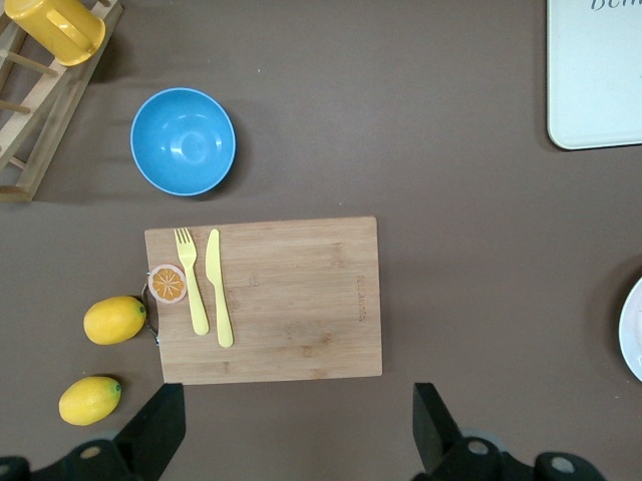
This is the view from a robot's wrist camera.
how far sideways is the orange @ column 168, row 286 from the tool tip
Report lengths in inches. Left by 8.5 in
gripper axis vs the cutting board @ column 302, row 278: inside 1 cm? No
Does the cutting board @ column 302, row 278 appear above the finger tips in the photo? Yes
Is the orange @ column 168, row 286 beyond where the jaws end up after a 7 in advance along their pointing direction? Yes
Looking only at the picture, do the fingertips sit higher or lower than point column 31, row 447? Higher
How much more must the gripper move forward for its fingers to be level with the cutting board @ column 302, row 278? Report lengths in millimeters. Approximately 394 mm
